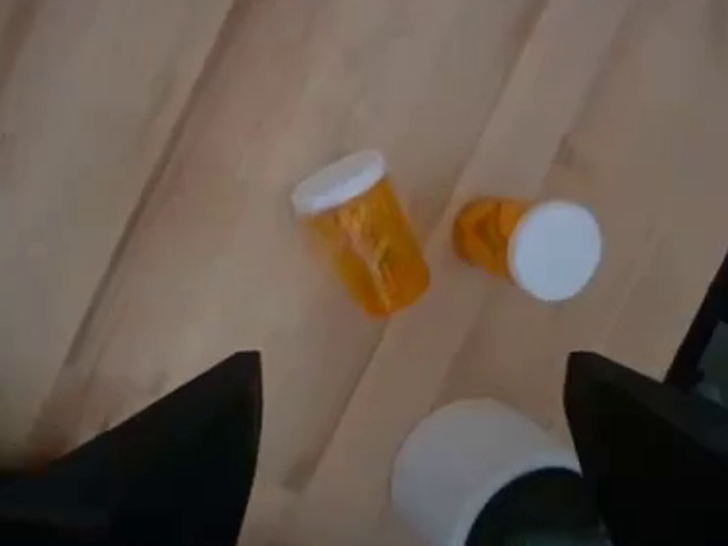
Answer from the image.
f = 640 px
State the lateral offset of the orange bottle @ <349, 208> with respect to the gripper tips. Use inches. Answer in JSON. Count left as positive.
Answer:
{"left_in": 0.7}
How far is the white cap @ <558, 239> from where the fingertips are (inches)? Answer in JSON.
Answer:
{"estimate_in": 7.5}
If we only count the gripper's forward direction, how far is the orange bottle @ <349, 208> from the fingertips (inches)? Answer in JSON.
Answer:
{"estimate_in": 6.6}
